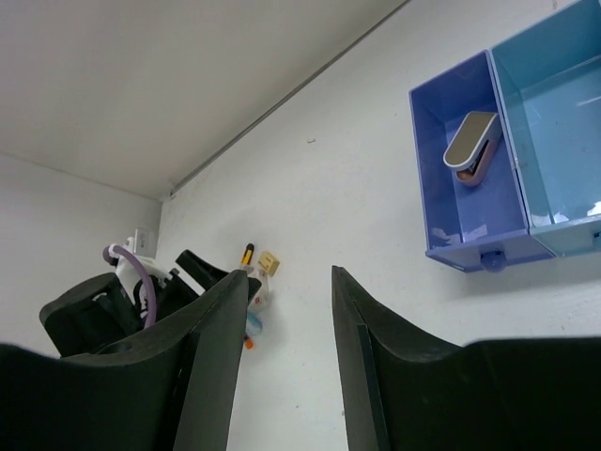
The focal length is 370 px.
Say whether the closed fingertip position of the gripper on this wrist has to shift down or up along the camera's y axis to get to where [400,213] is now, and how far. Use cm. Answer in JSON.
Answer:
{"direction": "up", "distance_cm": 3.5}

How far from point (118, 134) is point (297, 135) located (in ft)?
1.312

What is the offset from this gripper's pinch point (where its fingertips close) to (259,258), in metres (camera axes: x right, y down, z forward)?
(-0.060, 0.028, 0.423)

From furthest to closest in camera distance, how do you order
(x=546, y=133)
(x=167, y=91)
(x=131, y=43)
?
(x=167, y=91) → (x=131, y=43) → (x=546, y=133)

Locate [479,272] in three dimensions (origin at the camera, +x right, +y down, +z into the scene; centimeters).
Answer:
(15.8, 3.9, 33.0)

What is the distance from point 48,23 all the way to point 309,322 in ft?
1.852

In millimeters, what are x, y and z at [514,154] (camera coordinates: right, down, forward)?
(152, -53, 265)

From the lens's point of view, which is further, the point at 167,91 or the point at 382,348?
the point at 167,91

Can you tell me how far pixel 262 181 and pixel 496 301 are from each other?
0.416 meters

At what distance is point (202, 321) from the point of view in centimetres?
9.0

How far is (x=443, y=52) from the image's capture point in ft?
1.407

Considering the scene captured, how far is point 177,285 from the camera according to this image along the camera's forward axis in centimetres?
41.4

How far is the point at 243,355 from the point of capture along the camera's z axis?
21.06 inches

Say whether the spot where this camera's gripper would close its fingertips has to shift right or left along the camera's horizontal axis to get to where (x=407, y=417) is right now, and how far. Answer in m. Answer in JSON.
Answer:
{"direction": "right", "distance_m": 0.020}

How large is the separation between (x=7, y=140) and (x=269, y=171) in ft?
1.858

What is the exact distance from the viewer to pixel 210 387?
0.285 ft

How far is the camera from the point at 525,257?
0.956 ft

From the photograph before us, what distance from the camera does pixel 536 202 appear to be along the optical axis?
0.879ft

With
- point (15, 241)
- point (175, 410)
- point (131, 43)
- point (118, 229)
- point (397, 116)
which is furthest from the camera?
point (118, 229)

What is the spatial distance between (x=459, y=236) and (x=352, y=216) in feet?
0.483

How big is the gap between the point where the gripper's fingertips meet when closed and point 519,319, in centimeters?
24.0

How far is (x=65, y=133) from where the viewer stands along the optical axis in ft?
2.428

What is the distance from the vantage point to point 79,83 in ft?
2.069

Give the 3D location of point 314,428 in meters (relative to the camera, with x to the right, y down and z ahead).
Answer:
(0.013, 0.224, 0.412)

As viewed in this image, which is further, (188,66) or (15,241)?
(15,241)

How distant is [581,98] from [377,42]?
0.966 feet

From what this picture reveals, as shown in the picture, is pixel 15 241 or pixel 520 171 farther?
pixel 15 241
